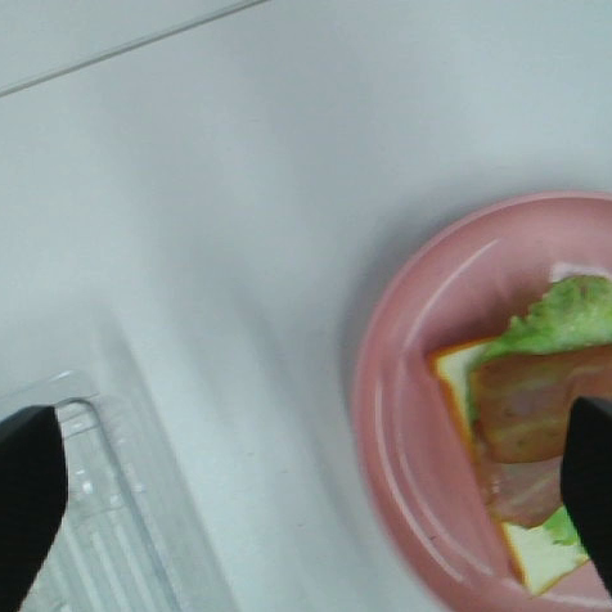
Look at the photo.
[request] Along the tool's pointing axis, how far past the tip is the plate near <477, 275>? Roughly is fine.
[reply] Close to 18 cm.
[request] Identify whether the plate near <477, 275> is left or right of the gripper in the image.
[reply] Confirmed: right.
